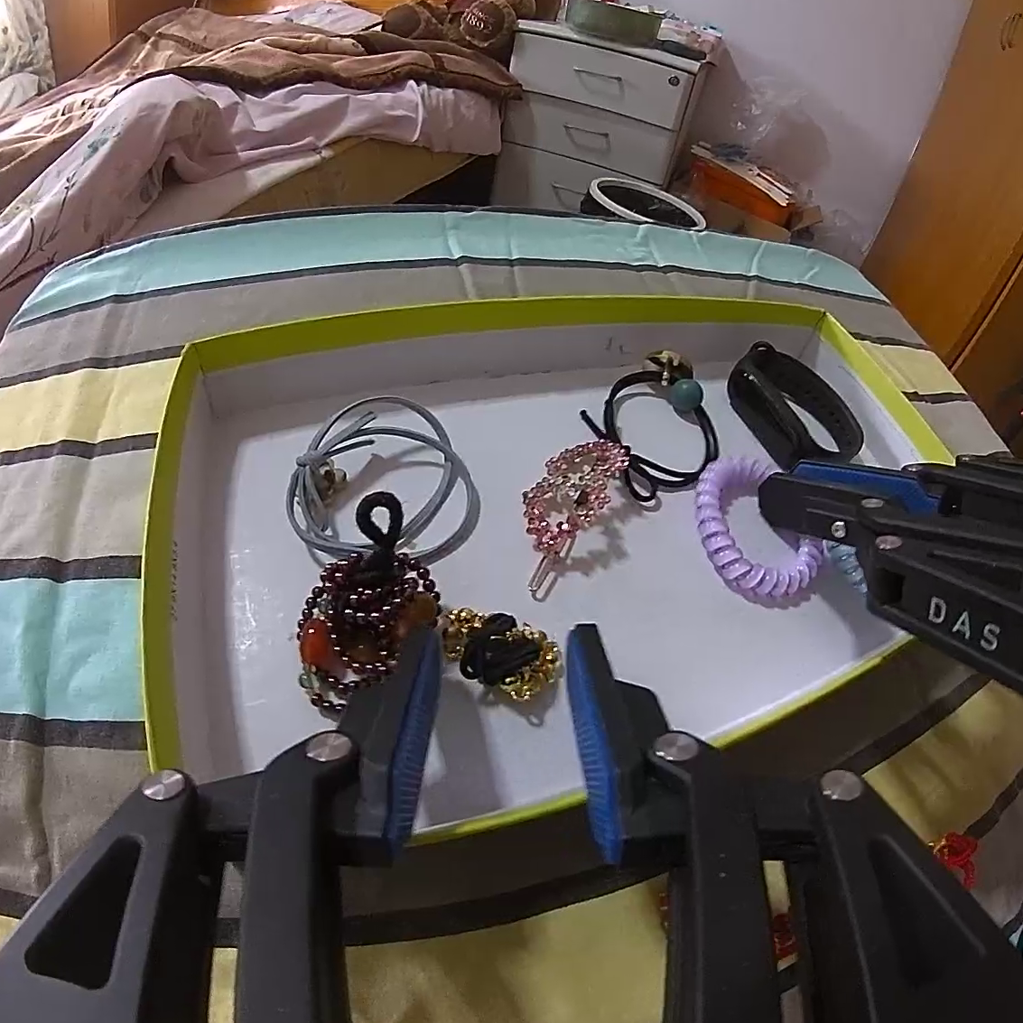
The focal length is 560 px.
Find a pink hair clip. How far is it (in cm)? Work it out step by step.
Pixel: (576, 478)
Edges: (532, 487), (587, 527)
Apparent size = sqrt((587 - 532)^2 + (527 - 487)^2) = 68 px
Real size: about 2.1 cm
Depth = focal length * real size / apparent size = 560 * 2.1 / 68 = 17.3 cm
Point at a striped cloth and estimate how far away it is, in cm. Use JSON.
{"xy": [109, 323], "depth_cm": 20.1}
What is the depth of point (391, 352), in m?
0.18
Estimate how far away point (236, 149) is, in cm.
57.5
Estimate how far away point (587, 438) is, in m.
0.19
